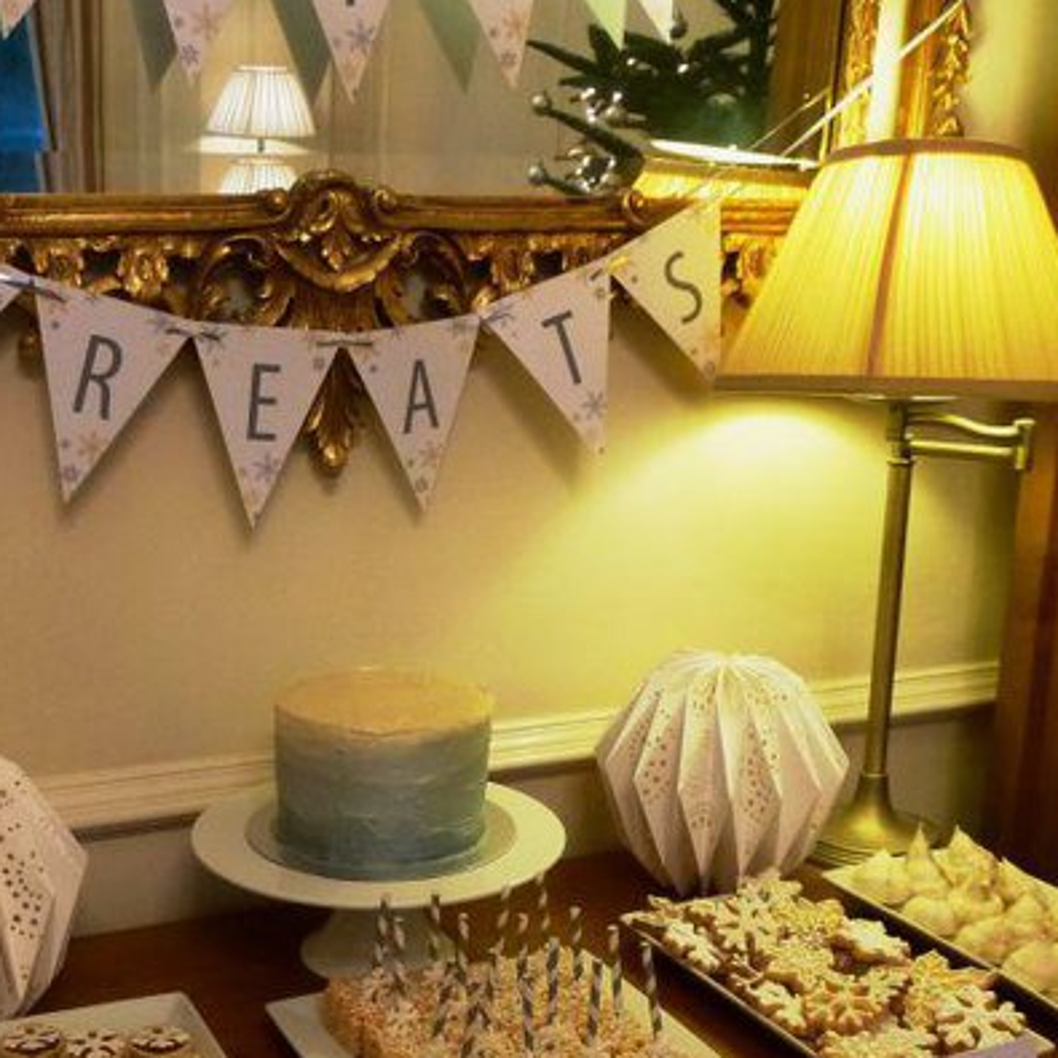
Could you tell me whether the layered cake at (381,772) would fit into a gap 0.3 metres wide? Yes.
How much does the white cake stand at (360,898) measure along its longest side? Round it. 0.3 metres.
